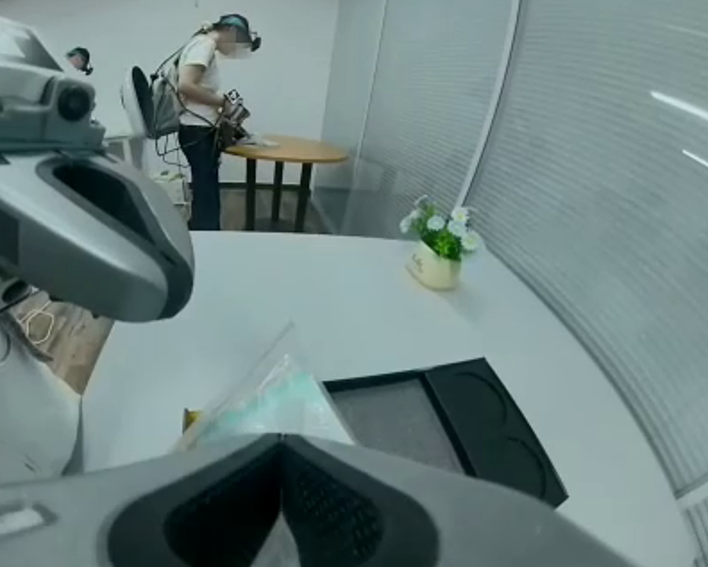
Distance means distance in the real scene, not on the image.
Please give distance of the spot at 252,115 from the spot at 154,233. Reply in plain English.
The spot at 154,233 lies at a distance from the spot at 252,115 of about 3151 millimetres.
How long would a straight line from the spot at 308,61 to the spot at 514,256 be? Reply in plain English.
The distance separating the spot at 308,61 and the spot at 514,256 is roughly 2786 millimetres.
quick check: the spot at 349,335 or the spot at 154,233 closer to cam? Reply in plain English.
Checking the spot at 349,335 against the spot at 154,233, the one with less depth is the spot at 154,233.
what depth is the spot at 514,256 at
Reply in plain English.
The camera sees the spot at 514,256 at a depth of 895 millimetres.
